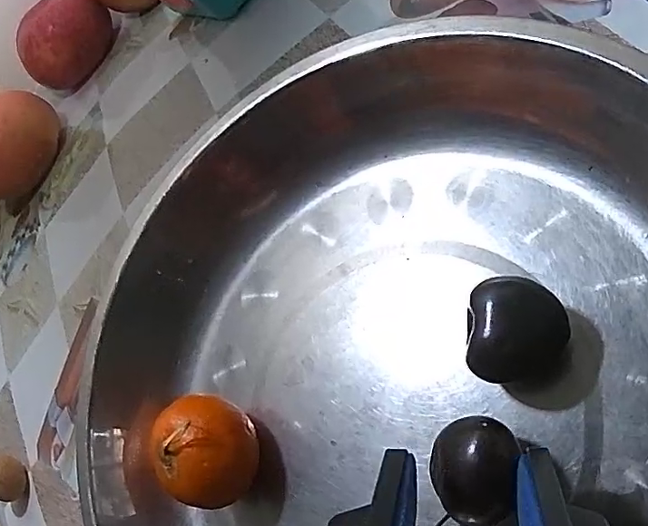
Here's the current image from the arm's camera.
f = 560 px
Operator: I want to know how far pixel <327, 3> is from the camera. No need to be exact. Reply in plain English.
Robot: In this image, the depth of pixel <327, 3> is roughly 24 centimeters.
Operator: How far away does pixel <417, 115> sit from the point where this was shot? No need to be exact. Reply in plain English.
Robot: In camera coordinates, pixel <417, 115> has a depth of 17 centimeters.
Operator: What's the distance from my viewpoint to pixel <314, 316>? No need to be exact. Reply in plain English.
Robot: Looking through the camera, pixel <314, 316> is about 18 centimeters away.
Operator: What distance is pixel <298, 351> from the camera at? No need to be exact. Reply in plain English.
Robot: Pixel <298, 351> appears at a camera distance of 18 centimeters.
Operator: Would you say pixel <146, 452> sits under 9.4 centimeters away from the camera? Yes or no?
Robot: no
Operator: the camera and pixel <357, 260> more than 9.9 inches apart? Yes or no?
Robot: no
